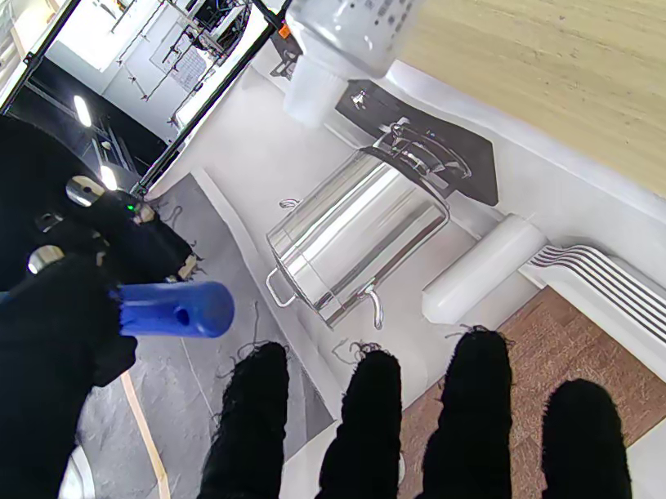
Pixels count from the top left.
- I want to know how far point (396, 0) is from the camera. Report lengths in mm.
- 122 mm
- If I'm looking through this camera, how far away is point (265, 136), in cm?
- 98.0 cm
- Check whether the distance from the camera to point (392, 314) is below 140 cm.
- yes
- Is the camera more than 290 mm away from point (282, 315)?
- yes
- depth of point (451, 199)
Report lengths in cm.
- 64.0 cm
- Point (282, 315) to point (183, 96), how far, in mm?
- 4841 mm
